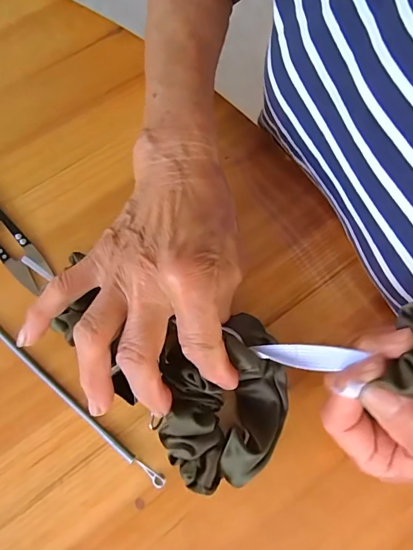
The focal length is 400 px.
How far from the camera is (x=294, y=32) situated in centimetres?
22.1

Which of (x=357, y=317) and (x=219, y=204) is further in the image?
(x=357, y=317)

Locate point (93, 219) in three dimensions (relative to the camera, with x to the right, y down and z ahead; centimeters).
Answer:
(-8.3, -4.1, 28.8)

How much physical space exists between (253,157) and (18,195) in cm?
17.7

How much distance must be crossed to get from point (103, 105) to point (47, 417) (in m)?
0.232

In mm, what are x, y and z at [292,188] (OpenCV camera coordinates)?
(64, -65, 298)

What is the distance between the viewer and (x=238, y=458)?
0.217 m

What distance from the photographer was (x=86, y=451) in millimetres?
244

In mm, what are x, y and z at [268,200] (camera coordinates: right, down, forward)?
(45, -55, 294)

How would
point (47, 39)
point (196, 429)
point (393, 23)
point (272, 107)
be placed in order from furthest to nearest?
point (47, 39) > point (272, 107) > point (196, 429) > point (393, 23)

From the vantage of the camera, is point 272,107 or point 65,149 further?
point 65,149

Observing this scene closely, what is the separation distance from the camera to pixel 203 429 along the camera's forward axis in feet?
0.719

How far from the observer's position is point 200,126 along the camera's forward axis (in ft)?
0.711

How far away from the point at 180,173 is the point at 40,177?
0.459 ft

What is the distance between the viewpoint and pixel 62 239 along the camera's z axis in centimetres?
28.2

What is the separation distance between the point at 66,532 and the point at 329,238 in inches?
9.68

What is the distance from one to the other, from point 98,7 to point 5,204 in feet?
4.790

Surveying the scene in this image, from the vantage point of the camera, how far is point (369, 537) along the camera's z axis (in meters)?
0.237

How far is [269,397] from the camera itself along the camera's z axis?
0.767ft

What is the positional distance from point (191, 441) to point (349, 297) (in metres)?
0.141

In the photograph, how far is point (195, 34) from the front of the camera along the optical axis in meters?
0.250

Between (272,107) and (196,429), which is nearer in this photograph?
(196,429)

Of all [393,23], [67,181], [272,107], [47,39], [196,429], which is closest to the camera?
[393,23]
